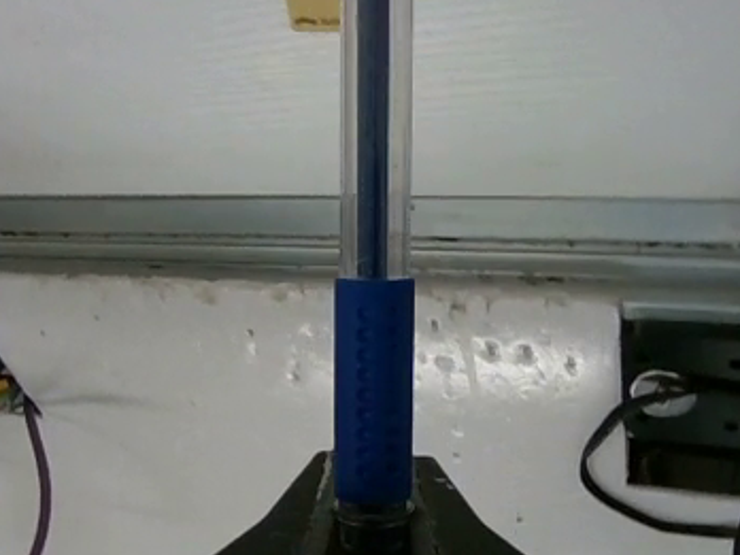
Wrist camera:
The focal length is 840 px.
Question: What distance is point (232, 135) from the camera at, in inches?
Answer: Point (232, 135) sits about 15.2 inches away.

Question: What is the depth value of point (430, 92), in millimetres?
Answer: Looks like 338 millimetres.

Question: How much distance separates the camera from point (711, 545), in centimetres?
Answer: Close to 44.7 centimetres.

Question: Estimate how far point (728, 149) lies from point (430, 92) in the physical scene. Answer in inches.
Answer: Best guess: 4.5 inches.

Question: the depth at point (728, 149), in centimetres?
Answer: I'd say 31.2 centimetres.

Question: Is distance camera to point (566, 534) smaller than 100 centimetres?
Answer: Yes.

